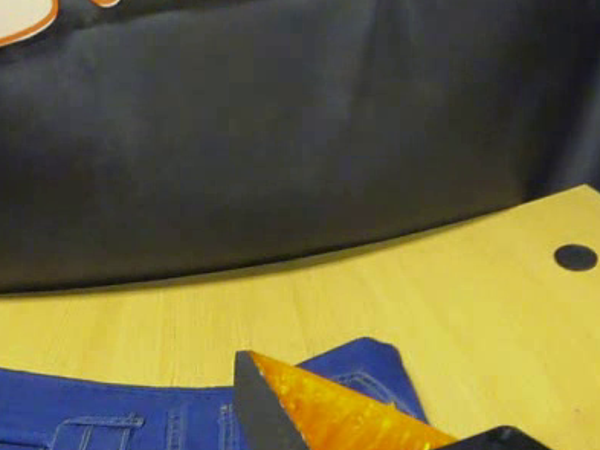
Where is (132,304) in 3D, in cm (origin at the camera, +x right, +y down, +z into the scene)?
(-18.8, 10.8, 53.9)

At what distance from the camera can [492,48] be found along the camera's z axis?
521 millimetres

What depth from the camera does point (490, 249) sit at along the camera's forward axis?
0.569 m

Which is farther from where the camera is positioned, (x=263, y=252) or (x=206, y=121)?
(x=263, y=252)

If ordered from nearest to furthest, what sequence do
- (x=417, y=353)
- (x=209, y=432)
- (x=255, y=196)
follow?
1. (x=209, y=432)
2. (x=417, y=353)
3. (x=255, y=196)

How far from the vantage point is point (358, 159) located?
0.544 metres

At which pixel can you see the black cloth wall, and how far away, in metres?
(121,144), 0.464 metres

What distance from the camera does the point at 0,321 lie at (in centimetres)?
50.0

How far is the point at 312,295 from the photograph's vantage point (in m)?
0.539

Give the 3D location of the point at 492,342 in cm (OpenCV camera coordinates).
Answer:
(19.2, 12.7, 43.3)

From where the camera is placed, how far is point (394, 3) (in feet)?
1.537

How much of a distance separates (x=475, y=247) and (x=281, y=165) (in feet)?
0.879

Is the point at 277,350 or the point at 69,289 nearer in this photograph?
the point at 277,350

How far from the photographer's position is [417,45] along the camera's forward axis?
496 mm

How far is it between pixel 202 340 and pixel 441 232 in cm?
33.4

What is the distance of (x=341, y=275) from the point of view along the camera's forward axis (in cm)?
56.9

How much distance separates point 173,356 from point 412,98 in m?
0.395

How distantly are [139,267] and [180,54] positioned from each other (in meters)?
0.287
